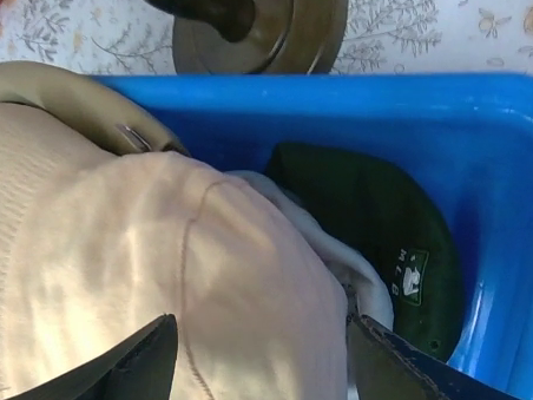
> Does a leftward nudge carry the blue bin @ [514, 158] toward the centre or away from the centre of the image?
toward the centre
> Going sideways from the left border of the picture to the dark hat @ [364, 202], would the path cross the tan hat @ [38, 244]'s horizontal position?
yes
> If the tan hat @ [38, 244] were mistakenly moved to exactly where the dark hat @ [364, 202] is, would it shift to the right or left?
right
